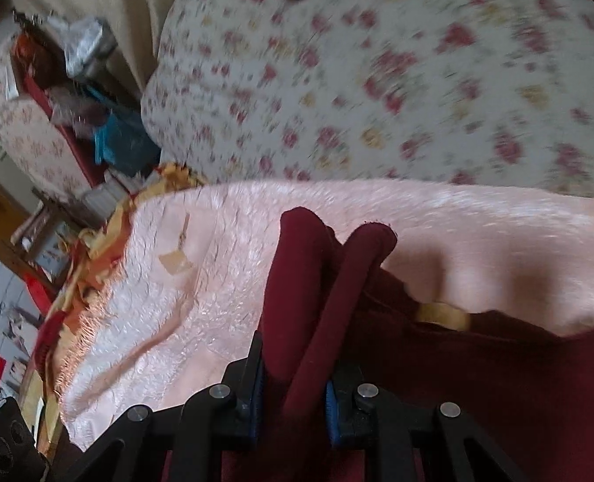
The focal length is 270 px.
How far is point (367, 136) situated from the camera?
0.867ft

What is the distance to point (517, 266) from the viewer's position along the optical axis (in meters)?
0.173

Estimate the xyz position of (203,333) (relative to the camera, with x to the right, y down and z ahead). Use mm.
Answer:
(-122, 120, 324)

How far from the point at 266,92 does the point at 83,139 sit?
727 millimetres

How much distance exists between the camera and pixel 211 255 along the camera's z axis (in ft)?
1.281

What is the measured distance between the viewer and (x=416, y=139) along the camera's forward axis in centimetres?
22.8

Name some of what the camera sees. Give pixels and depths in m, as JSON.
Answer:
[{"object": "floral quilt", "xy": [415, 90], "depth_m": 0.210}]

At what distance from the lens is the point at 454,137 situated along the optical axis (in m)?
0.202

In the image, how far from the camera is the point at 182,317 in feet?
1.205

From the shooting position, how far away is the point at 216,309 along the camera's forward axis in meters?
0.353

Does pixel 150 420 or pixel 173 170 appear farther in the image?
pixel 173 170

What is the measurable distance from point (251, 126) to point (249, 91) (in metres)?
0.058

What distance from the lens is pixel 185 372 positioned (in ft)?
0.911

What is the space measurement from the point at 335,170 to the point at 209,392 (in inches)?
10.75

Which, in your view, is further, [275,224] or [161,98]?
[161,98]

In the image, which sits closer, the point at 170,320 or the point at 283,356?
the point at 283,356

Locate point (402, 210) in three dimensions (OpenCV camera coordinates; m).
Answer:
(0.096, -0.029, 0.232)

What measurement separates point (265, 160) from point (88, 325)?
406 mm
